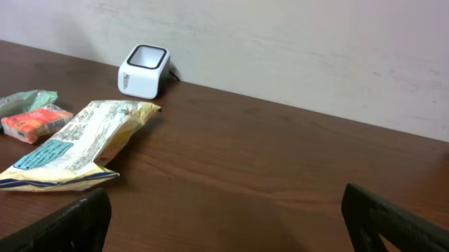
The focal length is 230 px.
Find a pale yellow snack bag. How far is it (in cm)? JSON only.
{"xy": [61, 167], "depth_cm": 24.7}
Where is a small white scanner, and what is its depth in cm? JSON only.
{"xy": [144, 70], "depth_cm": 48.1}
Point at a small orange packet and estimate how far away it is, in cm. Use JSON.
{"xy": [35, 123], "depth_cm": 31.8}
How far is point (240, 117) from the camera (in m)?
0.509
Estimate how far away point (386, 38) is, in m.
0.509
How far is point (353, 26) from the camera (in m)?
0.507
